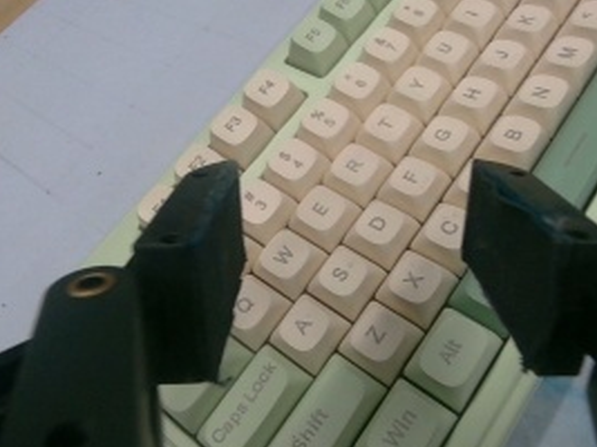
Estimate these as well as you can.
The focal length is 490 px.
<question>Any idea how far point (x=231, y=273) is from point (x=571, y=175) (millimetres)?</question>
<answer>102</answer>
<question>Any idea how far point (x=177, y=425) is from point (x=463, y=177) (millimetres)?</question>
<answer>111</answer>
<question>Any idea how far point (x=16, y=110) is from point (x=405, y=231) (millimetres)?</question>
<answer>250</answer>
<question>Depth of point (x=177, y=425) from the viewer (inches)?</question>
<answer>5.5</answer>
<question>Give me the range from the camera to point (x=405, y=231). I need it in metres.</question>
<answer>0.144</answer>
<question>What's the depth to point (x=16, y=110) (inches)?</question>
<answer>11.4</answer>
